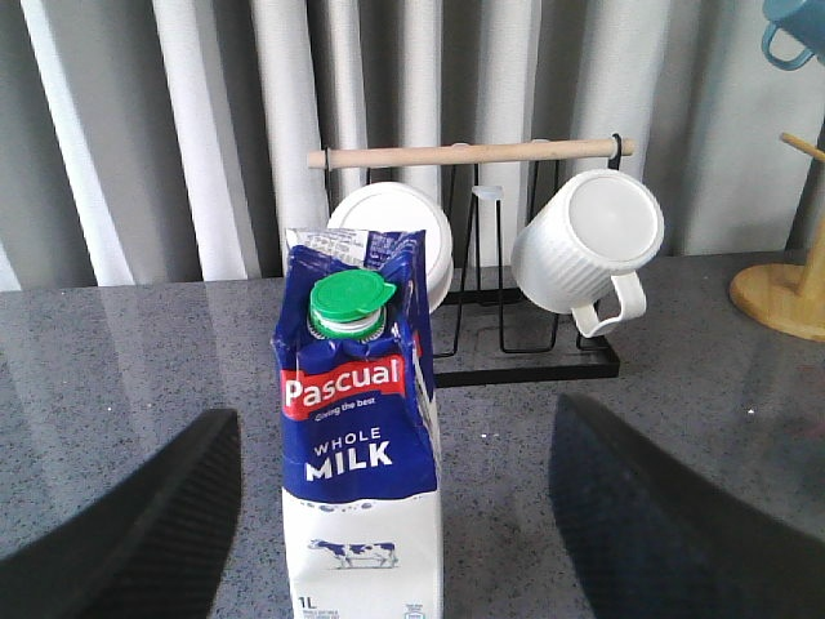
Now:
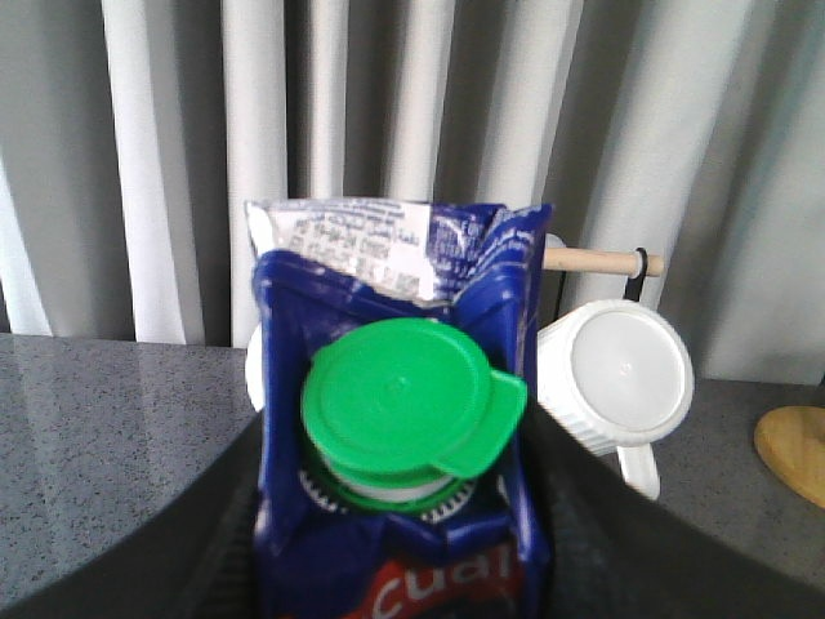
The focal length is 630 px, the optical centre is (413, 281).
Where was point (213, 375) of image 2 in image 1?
[276, 298]
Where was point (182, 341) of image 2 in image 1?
[244, 275]
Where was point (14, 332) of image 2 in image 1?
[102, 285]
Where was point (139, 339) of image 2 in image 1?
[207, 278]
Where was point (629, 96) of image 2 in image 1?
[595, 17]
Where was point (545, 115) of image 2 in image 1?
[527, 41]
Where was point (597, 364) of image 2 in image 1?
[589, 217]
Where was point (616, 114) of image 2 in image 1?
[586, 35]
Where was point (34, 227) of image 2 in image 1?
[114, 190]
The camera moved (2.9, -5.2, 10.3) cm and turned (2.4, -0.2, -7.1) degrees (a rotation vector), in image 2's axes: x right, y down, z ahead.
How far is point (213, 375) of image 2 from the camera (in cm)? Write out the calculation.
In image 1: (276, 298)
Lens distortion: small
Without the rotation = (276, 298) rotated by (-2.4, 0.2, 7.1) degrees = (275, 307)
Parallax in y = 307 - 375 = -68 px
Pixels from centre = 307 - 281 = 26 px
Depth = (focal length * move down - pixels from centre * move ahead) / parallax = (630 * (-5.2) - 26 * 10.3) / (-68) = (-3276 - 267.8) / (-68) = -3543.8 / (-68) = 52.1 cm
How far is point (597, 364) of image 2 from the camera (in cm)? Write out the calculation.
In image 1: (589, 217)
Lens distortion: small
Without the rotation = (589, 217) rotated by (-2.4, 0.2, 7.1) degrees = (596, 266)
Parallax in y = 266 - 364 = -98 px
Pixels from centre = 266 - 281 = -15 px
Depth = (focal length * move down - pixels from centre * move ahead) / parallax = (630 * (-5.2) - (-15) * 10.3) / (-98) = (-3276 - (-154.5)) / (-98) = -3121.5 / (-98) = 31.9 cm
